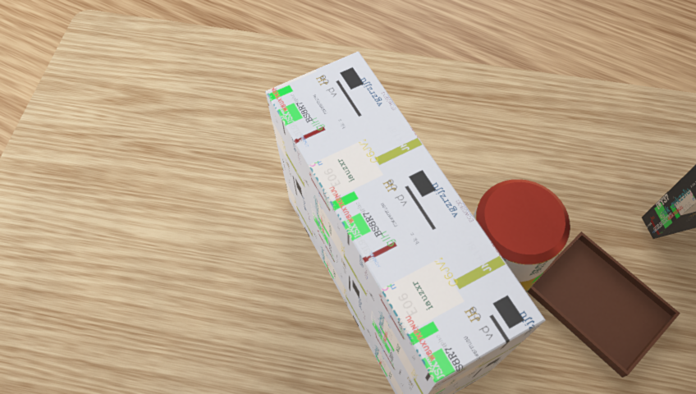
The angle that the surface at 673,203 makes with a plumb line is 0 degrees.
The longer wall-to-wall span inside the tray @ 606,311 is 8 cm.
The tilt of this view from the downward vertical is 27 degrees.
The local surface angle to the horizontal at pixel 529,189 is 0 degrees.
